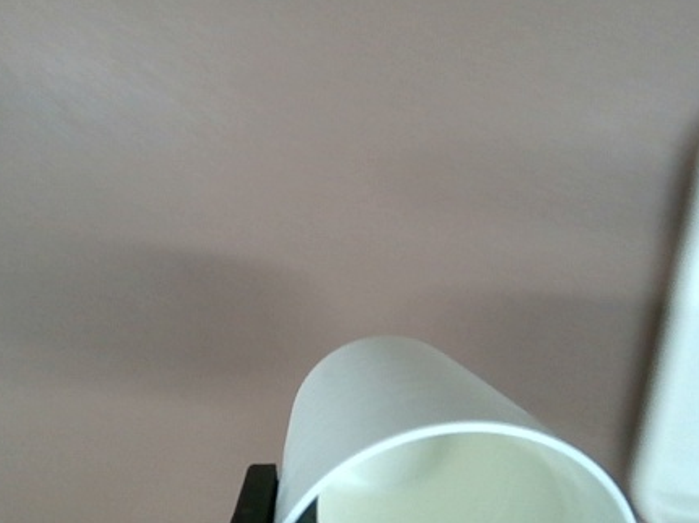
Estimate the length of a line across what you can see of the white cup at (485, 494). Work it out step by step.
True size: about 7.3 cm
Edges: (278, 503), (619, 489)
Size in pixels = sqrt((619 - 278)^2 + (503 - 489)^2) = 341 px
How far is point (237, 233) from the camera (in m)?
0.305
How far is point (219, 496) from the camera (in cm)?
34.0
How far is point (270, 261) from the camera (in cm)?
30.8
